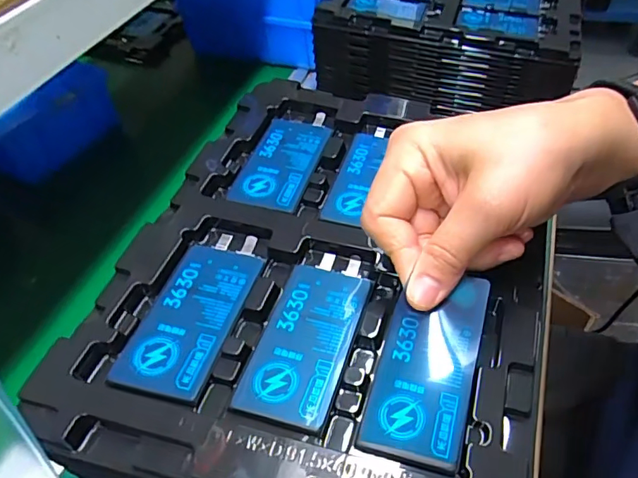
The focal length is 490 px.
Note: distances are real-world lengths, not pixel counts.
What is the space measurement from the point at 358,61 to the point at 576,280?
1.968 feet

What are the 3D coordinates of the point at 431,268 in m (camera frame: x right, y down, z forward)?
(0.051, 0.013, 0.215)

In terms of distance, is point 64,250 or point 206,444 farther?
point 64,250

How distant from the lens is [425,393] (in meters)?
0.215

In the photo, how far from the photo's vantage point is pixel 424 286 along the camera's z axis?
21.8 cm

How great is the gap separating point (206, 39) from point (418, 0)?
0.268 metres

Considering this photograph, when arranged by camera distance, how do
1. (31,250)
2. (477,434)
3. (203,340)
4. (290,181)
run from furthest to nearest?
(31,250)
(290,181)
(203,340)
(477,434)

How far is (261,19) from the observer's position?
0.615 m

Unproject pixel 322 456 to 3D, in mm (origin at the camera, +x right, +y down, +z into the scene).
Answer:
(2, 88, 198)

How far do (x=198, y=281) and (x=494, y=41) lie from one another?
39.3 cm

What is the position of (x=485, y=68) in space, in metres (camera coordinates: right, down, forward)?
(0.173, -0.176, 0.499)

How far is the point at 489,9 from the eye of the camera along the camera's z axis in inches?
21.21

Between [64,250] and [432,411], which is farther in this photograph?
[64,250]

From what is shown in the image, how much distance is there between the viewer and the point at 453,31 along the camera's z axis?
1.630 ft

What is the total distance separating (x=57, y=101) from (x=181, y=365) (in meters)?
0.387

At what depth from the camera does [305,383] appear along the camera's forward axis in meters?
0.224

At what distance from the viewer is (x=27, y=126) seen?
50.8 centimetres

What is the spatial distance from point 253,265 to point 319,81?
1.197 feet

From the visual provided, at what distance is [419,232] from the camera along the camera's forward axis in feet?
0.784

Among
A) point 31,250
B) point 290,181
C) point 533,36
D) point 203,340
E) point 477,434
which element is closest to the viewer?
point 477,434

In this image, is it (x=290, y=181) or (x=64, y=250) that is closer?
(x=290, y=181)

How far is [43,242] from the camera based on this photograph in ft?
1.975

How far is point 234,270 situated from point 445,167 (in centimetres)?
12.4
